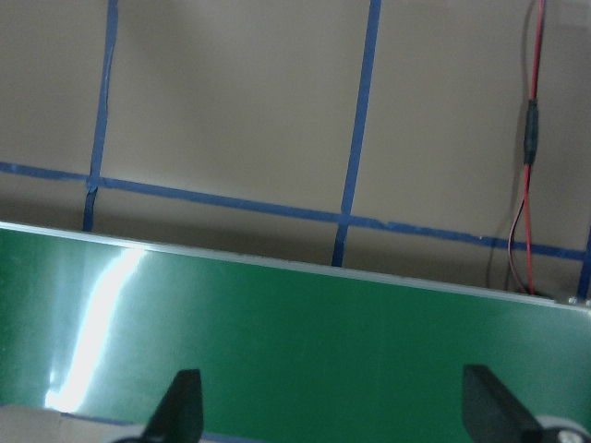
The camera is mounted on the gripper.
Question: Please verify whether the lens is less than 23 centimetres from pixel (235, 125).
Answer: nope

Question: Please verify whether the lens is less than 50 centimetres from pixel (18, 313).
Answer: yep

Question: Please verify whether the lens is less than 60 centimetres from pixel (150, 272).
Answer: yep

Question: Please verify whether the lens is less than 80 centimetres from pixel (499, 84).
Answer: yep

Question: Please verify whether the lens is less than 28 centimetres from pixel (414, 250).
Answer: nope

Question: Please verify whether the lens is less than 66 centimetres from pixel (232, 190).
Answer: yep

